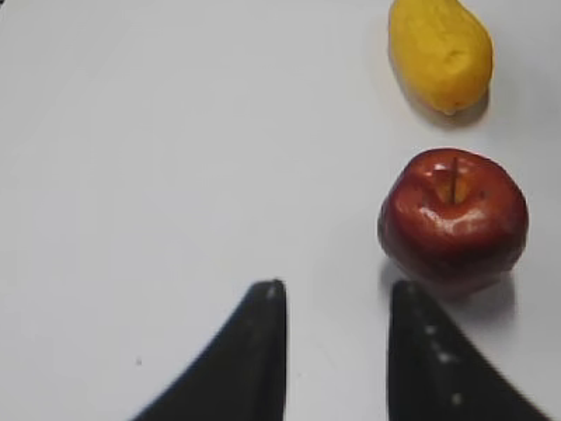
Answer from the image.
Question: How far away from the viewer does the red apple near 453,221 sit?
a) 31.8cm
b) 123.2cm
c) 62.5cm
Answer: a

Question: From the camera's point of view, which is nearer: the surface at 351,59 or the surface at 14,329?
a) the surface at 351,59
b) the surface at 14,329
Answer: b

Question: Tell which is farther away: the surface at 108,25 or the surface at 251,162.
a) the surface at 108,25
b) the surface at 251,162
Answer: a

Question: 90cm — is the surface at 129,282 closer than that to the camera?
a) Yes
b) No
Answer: a

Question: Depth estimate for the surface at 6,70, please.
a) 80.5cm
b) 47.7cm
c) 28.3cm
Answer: b

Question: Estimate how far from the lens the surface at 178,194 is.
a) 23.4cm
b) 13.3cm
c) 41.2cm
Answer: c

